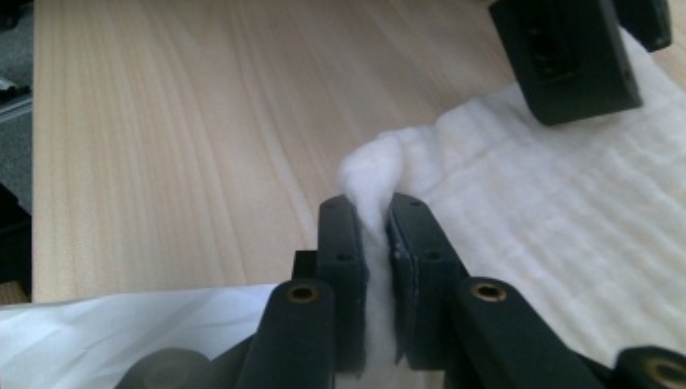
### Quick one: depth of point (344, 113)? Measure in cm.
14.0 cm

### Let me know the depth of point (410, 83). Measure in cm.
14.4 cm

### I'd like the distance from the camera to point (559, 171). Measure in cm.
12.1 cm

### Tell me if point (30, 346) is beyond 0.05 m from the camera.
Yes

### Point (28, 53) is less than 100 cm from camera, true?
No

